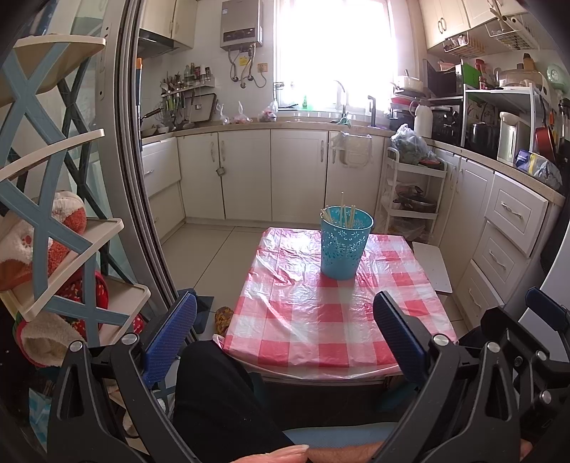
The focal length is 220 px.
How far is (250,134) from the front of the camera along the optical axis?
1.342 meters

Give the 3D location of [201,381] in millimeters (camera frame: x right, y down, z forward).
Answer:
(-124, 229, 258)

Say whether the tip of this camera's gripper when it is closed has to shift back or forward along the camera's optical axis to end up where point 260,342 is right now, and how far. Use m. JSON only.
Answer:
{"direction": "forward", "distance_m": 0.252}

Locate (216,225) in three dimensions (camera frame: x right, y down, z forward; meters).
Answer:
(-0.546, -0.042, 1.723)

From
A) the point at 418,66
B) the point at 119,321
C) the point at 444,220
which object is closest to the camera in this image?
the point at 119,321

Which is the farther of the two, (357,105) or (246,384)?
(357,105)

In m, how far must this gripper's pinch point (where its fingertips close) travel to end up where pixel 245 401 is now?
0.265

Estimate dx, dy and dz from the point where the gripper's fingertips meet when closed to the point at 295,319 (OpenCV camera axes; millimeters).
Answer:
(27, 153, 310)

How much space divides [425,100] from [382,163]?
2.057ft

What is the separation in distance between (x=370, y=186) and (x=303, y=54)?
134.2 cm

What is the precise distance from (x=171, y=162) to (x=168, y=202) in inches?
11.64

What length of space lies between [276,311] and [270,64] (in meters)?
1.947

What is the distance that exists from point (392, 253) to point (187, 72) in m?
2.165

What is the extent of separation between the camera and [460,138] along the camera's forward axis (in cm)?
101.1

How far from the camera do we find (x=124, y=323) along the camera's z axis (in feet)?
0.987

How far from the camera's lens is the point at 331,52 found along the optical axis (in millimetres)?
1441

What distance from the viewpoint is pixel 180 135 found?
137.9 centimetres

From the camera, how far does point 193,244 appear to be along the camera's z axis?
1.500m

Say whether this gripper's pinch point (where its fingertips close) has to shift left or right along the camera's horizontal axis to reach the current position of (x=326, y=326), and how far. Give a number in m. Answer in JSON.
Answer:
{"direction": "right", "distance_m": 0.090}

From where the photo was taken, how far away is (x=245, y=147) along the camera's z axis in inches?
54.62

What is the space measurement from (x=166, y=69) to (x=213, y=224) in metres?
1.624

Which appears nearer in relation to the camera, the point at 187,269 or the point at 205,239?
the point at 187,269

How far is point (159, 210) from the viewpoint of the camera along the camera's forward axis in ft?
4.463

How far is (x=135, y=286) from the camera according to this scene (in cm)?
39.4

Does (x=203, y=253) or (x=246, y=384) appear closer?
(x=246, y=384)

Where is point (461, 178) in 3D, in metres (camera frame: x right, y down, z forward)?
(0.977, -0.287, 0.886)

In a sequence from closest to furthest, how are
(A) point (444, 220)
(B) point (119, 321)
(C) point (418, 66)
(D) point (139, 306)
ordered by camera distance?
(B) point (119, 321) → (D) point (139, 306) → (A) point (444, 220) → (C) point (418, 66)
